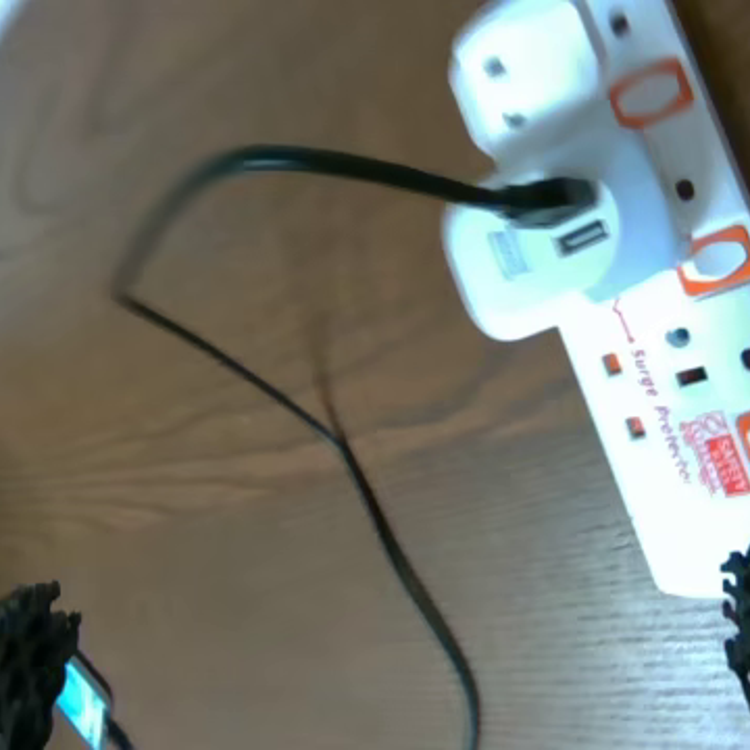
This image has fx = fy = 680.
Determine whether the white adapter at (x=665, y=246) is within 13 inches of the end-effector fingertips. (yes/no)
Yes

